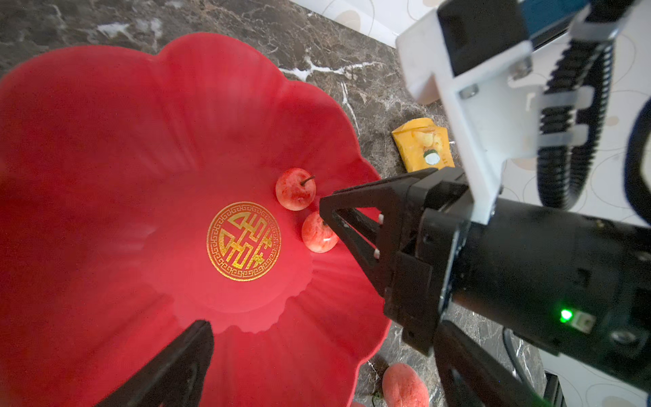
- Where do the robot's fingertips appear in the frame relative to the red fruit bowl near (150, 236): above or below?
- In the frame, the robot's fingertips are below the red fruit bowl near (150, 236).
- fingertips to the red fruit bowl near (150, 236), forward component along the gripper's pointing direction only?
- The red fruit bowl near (150, 236) is 6.1cm ahead.
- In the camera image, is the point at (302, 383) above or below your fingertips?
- The point at (302, 383) appears below the fingertips in the camera image.
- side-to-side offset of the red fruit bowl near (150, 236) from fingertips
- Roughly 11.2cm to the left for the red fruit bowl near (150, 236).
